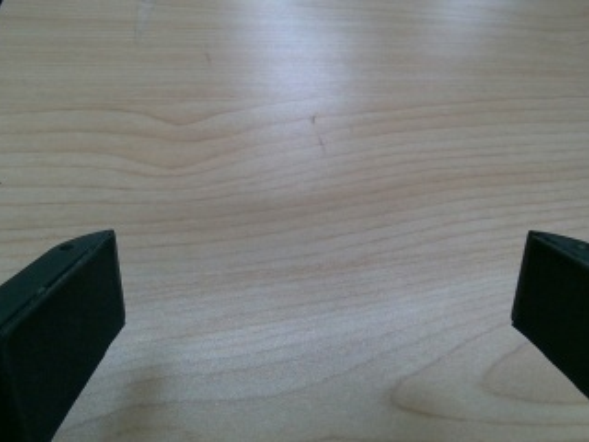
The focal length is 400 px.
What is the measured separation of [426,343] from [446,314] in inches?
0.52

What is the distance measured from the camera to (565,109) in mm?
205

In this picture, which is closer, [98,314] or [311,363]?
[98,314]

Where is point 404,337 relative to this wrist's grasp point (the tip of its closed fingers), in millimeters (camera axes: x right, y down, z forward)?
(27, 28, 8)

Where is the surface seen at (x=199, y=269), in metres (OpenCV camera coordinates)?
(-0.031, 0.016, 0.127)

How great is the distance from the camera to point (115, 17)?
0.210 metres

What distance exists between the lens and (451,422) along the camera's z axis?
109mm

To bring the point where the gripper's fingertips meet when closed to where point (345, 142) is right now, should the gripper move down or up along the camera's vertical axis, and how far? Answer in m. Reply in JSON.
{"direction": "up", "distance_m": 0.041}

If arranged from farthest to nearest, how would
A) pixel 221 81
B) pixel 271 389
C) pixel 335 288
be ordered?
pixel 221 81
pixel 335 288
pixel 271 389

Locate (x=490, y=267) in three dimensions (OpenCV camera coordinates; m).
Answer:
(0.068, 0.016, 0.141)

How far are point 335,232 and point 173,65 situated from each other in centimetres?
11.8

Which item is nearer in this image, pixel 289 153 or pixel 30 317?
pixel 30 317

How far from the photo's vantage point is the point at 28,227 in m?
0.129

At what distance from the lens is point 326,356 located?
0.116 metres

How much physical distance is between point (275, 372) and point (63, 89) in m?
0.151

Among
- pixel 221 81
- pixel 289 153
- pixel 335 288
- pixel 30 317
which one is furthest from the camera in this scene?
pixel 221 81

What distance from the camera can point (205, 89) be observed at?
0.182 meters

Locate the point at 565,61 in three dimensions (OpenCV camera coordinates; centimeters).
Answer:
(15.7, -9.2, 23.5)

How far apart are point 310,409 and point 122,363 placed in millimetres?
53

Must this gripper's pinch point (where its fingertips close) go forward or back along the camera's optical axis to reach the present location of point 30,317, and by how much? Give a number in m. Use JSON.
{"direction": "back", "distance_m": 0.054}

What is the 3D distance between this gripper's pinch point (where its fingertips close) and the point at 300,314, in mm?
23

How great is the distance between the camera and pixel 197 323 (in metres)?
0.117

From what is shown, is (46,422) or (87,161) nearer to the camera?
(46,422)

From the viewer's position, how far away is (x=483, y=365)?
120mm

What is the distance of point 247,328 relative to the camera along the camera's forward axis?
0.387 feet

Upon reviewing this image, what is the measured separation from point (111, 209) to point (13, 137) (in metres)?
0.056
